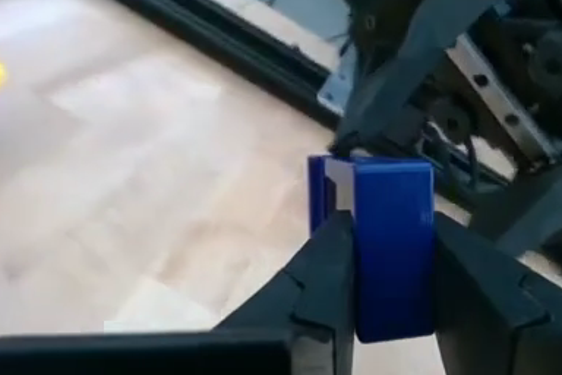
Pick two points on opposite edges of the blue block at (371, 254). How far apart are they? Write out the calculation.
True size ≈ 3.4 cm
Endpoints: (371, 158), (371, 342)
Size in the image = 342 - 158 = 184 px
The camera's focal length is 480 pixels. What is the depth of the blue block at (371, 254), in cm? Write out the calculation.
Depth = focal length × true size / size in the image = 480 × 3.4 / 184 = 8.9 cm
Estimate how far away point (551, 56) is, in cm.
17.3
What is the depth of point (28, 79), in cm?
31.5
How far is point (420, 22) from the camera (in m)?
0.151
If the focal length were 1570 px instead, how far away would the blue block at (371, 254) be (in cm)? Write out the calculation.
Depth = focal length × true size / size in the image = 1570 × 3.4 / 184 = 29.0 cm
